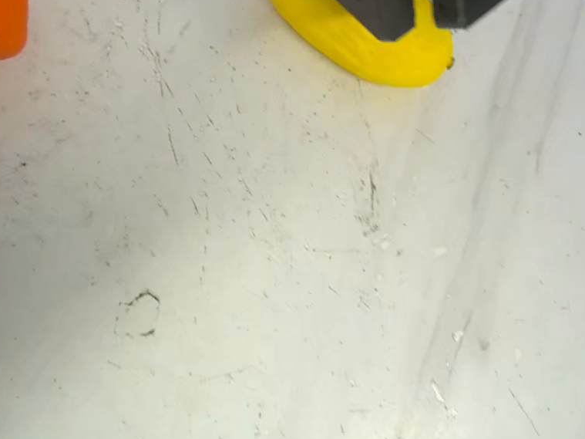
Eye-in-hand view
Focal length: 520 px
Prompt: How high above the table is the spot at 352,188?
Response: around 0 millimeters

